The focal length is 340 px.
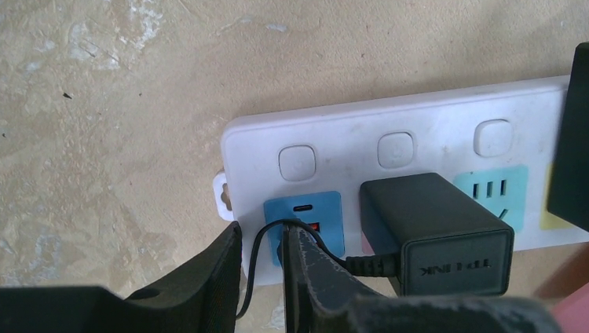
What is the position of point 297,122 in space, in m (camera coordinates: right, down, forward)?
(0.001, -0.018, 0.137)

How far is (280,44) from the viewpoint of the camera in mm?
155

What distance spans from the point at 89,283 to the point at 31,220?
4.6 cm

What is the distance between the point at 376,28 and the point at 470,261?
0.107 meters

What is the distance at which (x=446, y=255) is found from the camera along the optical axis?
10.6 centimetres

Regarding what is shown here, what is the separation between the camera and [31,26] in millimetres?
146

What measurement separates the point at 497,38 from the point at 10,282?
0.286 meters

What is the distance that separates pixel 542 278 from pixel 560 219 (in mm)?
70

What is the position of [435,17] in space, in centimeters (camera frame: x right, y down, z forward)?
(6.5, -6.8, 15.6)

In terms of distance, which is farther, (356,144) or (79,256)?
(79,256)

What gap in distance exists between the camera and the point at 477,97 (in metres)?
0.136

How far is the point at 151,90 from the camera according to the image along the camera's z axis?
0.516 ft

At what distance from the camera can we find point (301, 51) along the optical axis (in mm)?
157

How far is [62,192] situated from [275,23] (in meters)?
0.137

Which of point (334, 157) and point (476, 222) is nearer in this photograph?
point (476, 222)

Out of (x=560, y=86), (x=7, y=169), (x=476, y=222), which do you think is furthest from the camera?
(x=7, y=169)

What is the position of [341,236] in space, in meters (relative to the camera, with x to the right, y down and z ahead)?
(0.021, 0.031, 0.150)

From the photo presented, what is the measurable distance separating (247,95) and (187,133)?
0.116ft

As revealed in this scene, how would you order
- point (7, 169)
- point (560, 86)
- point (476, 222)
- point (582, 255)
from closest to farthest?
point (476, 222)
point (560, 86)
point (7, 169)
point (582, 255)

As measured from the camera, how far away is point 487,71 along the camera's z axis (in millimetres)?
165

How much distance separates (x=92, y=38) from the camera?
149mm

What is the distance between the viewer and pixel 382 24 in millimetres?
155

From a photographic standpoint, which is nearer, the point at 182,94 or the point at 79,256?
the point at 182,94
